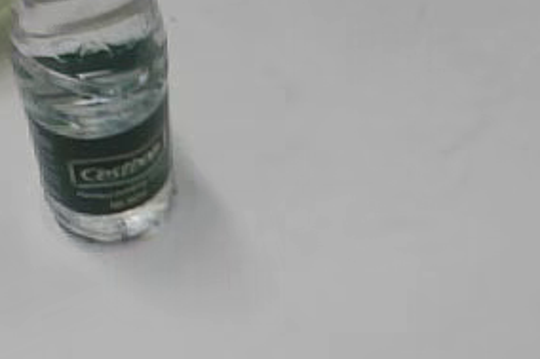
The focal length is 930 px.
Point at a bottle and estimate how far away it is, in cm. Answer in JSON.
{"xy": [90, 42], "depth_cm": 31.2}
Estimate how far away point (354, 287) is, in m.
0.391
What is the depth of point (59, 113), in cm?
33.3
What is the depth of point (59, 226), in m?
0.414
